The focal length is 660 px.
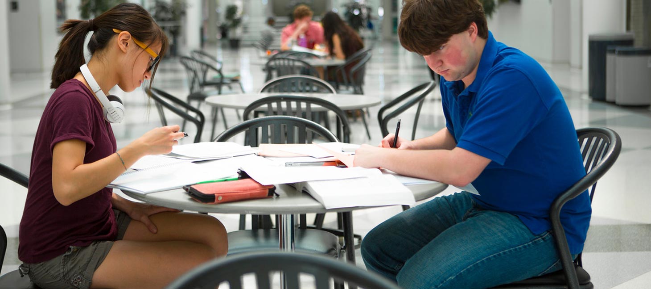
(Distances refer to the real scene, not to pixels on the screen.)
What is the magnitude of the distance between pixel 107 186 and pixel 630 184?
3841 millimetres

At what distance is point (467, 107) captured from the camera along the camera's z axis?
192 cm

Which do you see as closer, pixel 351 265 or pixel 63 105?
pixel 351 265

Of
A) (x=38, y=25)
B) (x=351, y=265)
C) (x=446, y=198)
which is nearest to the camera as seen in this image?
(x=351, y=265)

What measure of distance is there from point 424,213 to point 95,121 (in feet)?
3.25

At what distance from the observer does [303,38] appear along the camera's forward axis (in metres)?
9.01

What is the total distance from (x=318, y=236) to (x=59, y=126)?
3.19ft

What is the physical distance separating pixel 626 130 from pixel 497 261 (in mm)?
5348

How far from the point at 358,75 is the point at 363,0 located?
24644mm

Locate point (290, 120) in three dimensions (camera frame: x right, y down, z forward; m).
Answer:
(-0.14, -0.09, 2.56)

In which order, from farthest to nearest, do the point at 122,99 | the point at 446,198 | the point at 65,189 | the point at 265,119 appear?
the point at 122,99, the point at 265,119, the point at 446,198, the point at 65,189

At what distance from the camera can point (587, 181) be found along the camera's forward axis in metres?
1.71

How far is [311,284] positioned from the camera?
2.79 m

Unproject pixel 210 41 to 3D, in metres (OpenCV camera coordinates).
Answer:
(-4.80, -4.30, 27.69)

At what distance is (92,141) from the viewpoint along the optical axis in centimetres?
166

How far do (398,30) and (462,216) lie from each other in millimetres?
588

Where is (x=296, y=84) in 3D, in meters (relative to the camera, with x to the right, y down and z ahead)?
(-0.20, -0.41, 4.50)

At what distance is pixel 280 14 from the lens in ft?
118

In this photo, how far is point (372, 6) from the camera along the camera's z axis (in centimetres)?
3177

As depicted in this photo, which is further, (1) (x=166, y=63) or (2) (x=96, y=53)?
(1) (x=166, y=63)

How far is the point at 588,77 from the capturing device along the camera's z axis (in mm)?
9102

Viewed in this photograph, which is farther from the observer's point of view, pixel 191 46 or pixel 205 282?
pixel 191 46

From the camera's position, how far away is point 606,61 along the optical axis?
8.46 metres
